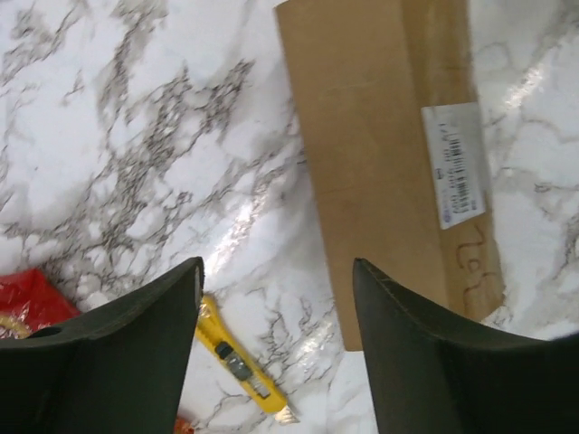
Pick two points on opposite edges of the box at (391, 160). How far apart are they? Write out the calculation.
Physical size: about 12.1 cm
Opposite edges: (312, 177), (482, 142)
Size in the image = sqrt((482 - 312)^2 + (177 - 142)^2) = 174 px
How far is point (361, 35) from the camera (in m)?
0.213
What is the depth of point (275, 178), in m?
0.303
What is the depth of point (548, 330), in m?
0.311
